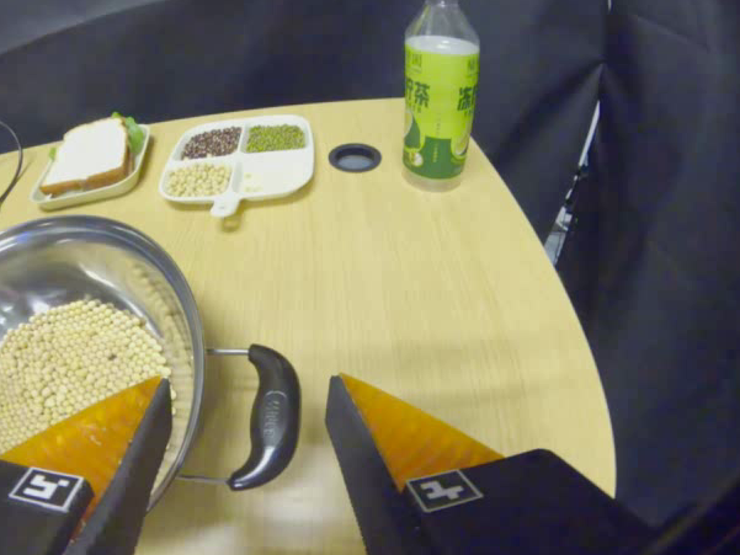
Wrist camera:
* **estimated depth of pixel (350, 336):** 260 mm.
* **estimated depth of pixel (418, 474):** 91 mm.
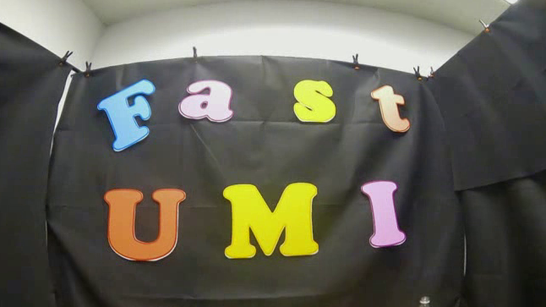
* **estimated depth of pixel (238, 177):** 987 mm.
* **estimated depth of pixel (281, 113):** 1128 mm.
